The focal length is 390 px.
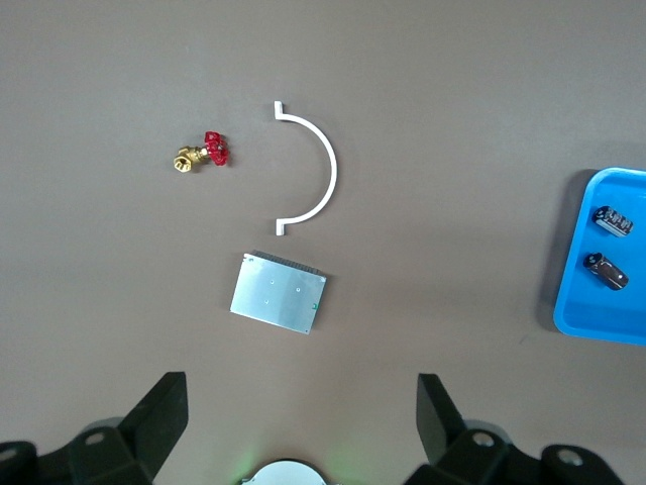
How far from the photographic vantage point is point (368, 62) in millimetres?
573

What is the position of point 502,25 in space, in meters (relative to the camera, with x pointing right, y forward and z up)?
(0.253, 0.558, 0.318)

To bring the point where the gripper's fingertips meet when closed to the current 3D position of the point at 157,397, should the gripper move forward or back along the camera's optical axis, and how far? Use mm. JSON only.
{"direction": "back", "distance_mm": 36}

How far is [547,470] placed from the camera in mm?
94

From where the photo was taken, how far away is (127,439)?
11.2 cm

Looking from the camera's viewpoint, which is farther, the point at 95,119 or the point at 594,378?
the point at 594,378

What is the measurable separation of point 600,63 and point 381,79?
31.7 centimetres

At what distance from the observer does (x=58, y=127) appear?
0.604 m

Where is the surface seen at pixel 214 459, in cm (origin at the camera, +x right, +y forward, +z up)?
(-20.3, 70.5, -38.6)

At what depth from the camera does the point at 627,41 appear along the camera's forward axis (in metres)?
0.557

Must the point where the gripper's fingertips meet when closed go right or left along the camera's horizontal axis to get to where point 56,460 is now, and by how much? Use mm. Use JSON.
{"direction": "left", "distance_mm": 61}

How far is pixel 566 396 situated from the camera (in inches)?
26.13

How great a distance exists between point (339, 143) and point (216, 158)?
184 mm

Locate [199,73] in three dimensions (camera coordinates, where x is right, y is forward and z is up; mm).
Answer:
(-190, 583, 260)

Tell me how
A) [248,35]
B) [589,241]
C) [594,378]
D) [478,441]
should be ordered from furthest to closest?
[594,378]
[589,241]
[248,35]
[478,441]

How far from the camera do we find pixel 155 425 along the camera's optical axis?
12.4 centimetres

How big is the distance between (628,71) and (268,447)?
829 millimetres

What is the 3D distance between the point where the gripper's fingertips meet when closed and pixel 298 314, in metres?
0.452

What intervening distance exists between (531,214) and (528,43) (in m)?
0.249

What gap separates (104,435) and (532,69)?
2.181 feet

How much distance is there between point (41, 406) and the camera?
696 mm

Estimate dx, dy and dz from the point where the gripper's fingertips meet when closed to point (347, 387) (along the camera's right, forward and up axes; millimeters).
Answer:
(47, 507, -179)

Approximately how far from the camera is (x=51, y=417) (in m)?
0.699

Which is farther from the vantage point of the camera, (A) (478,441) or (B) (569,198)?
(B) (569,198)

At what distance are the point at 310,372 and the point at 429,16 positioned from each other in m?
0.584

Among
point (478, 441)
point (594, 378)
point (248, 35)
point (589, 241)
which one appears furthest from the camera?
point (594, 378)

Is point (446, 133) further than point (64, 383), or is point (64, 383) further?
point (64, 383)
